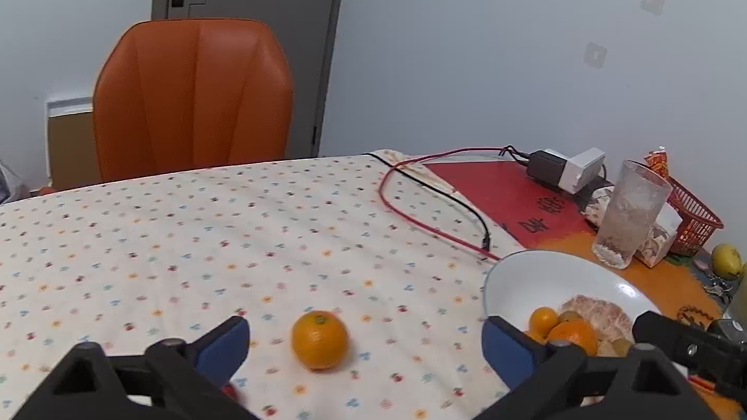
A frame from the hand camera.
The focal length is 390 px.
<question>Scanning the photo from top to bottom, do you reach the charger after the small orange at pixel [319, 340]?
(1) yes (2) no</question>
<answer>2</answer>
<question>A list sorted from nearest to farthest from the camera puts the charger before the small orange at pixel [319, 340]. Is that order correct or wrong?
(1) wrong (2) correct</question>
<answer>1</answer>
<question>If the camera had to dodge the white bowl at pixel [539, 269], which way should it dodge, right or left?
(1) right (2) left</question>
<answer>2</answer>
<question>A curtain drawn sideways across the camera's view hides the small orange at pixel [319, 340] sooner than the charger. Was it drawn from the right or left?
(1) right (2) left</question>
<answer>2</answer>
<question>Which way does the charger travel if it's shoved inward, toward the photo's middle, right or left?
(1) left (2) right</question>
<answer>1</answer>
